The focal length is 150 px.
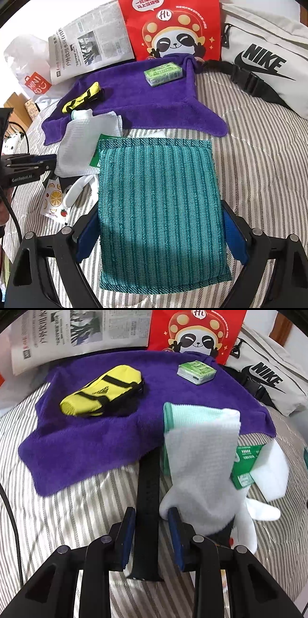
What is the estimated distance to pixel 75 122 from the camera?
0.648 ft

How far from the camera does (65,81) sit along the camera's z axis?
0.385m

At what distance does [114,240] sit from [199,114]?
0.178 meters

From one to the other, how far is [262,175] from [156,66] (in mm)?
335

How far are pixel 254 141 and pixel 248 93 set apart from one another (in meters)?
0.131

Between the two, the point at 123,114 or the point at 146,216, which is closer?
the point at 146,216

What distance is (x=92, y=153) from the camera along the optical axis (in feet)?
0.677

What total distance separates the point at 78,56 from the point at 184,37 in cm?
30.7

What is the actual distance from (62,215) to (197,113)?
0.803ft

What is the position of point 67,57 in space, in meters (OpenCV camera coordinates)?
(-0.273, -0.303, 0.321)

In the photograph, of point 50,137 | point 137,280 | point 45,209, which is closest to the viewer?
point 137,280

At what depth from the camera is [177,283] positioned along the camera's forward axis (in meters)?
0.065

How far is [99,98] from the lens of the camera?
0.990 ft

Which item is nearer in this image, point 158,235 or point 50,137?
point 158,235

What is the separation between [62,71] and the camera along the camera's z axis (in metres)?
0.327

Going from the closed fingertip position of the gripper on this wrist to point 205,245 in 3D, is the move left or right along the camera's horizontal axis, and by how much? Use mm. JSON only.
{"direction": "right", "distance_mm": 24}

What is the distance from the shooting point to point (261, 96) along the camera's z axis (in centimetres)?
21.8

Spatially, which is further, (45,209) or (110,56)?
(110,56)

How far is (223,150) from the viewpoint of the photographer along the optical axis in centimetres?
17.8

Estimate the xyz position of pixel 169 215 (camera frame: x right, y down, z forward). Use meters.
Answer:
(0.010, 0.038, 0.086)

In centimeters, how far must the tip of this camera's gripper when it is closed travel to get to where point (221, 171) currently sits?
8.5

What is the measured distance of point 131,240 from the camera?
0.078m

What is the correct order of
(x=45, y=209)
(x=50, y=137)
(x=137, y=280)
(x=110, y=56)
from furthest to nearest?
(x=110, y=56)
(x=50, y=137)
(x=45, y=209)
(x=137, y=280)

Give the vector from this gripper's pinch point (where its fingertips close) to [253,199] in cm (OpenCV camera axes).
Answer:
(10.6, 0.9, 0.7)

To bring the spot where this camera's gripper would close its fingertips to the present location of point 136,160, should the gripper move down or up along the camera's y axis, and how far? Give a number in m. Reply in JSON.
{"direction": "up", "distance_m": 0.038}

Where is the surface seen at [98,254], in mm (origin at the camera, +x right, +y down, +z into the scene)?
(-69, 120, 136)

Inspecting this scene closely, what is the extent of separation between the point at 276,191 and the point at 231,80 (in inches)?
10.09
